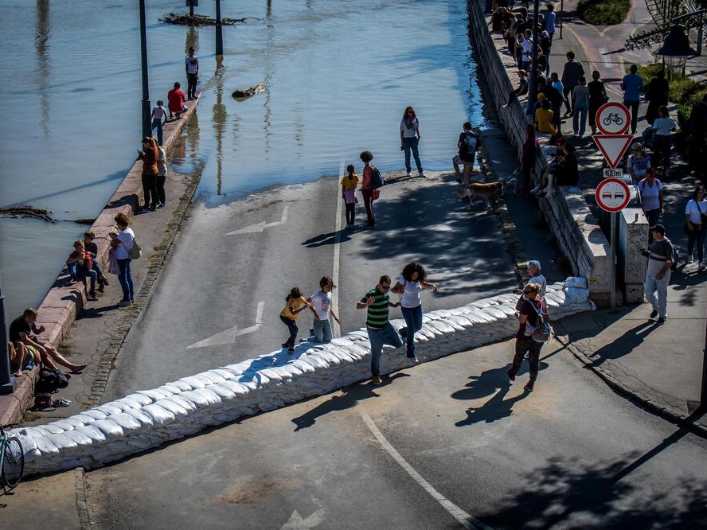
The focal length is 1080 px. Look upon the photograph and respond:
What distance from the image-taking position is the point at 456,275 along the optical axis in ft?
68.5

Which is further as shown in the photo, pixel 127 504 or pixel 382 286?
pixel 382 286

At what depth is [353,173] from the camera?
2383cm

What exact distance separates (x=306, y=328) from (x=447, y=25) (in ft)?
150

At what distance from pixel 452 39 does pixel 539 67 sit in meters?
24.0

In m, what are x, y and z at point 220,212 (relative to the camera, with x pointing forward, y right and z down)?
(26.20, -3.21, -1.26)

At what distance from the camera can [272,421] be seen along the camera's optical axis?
1513cm

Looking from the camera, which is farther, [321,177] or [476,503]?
[321,177]

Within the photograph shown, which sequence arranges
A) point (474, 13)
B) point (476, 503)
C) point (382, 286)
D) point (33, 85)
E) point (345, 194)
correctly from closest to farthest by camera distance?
point (476, 503) < point (382, 286) < point (345, 194) < point (33, 85) < point (474, 13)

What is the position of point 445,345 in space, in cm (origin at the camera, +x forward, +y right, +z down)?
(1714, 145, 128)

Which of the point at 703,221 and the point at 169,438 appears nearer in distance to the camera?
the point at 169,438

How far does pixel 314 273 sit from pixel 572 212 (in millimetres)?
5130

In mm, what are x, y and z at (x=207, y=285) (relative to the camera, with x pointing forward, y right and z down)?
(21112, -2851, 396)

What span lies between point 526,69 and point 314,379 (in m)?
20.9

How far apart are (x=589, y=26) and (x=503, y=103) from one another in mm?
12521

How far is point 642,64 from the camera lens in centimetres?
3814

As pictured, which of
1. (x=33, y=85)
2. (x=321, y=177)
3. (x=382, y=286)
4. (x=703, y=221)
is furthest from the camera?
(x=33, y=85)

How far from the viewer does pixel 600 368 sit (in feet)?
53.4

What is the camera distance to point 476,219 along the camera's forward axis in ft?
80.3

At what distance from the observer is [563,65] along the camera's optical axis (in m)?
37.7

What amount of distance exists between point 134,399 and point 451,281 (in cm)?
774

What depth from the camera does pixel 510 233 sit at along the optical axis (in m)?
23.2

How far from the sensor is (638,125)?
28.6 metres
